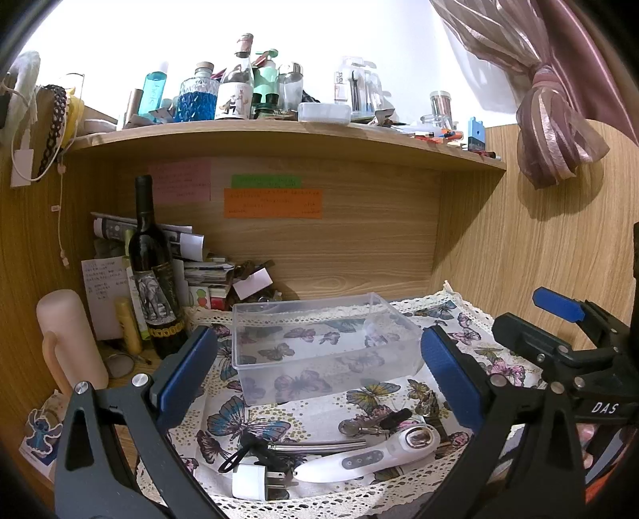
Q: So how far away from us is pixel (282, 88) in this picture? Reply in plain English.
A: Pixel (282, 88) appears at a camera distance of 13.7 in.
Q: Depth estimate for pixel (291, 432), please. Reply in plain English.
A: The image puts pixel (291, 432) at a depth of 9.1 in.
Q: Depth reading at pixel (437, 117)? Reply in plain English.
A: In camera coordinates, pixel (437, 117) has a depth of 17.6 in.
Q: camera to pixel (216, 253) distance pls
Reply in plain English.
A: The range from the camera to pixel (216, 253) is 19.5 in.
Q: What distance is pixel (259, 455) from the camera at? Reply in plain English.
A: Relative to the camera, pixel (259, 455) sits at a depth of 7.4 in.
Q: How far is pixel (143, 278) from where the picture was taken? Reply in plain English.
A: In this image, the depth of pixel (143, 278) is roughly 11.2 in.
